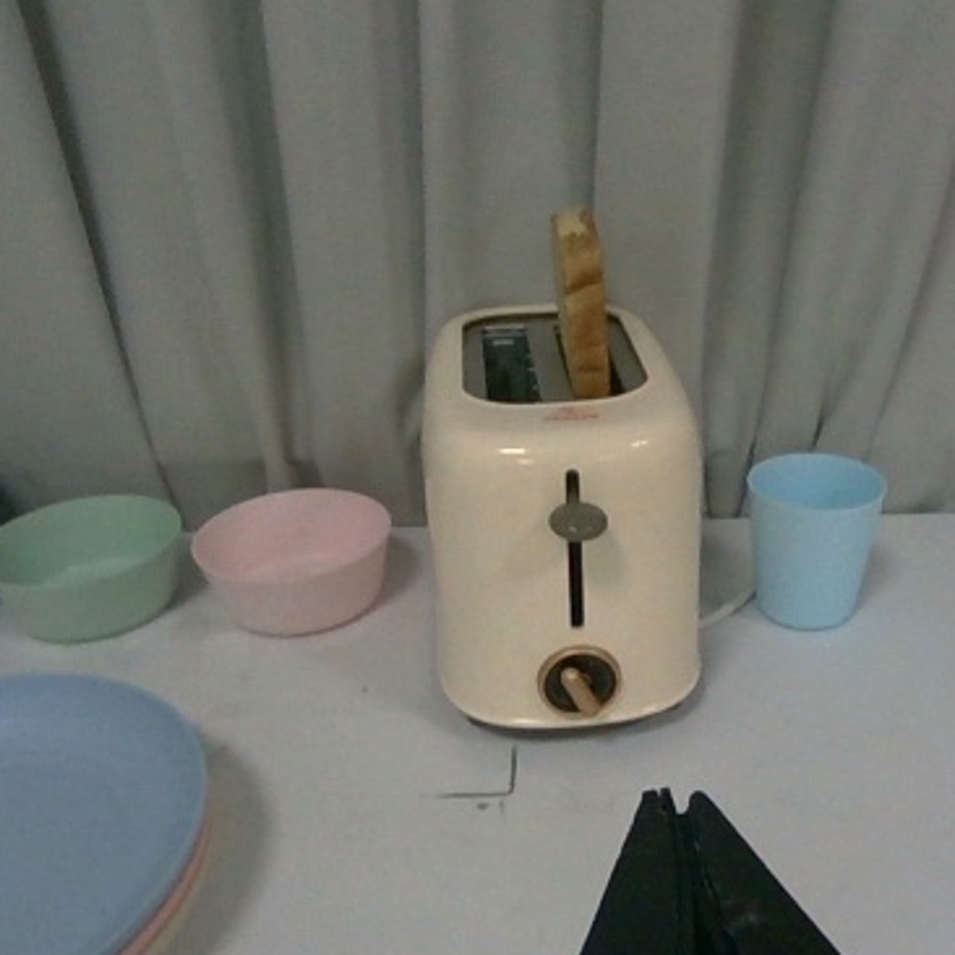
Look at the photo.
Would pulling the blue cup to the right bring it closer to the centre of the photo?

No.

Pushing the green bowl near (87, 551) from its left side in the image, would it travel toward the middle or the edge of the photo?

The middle.

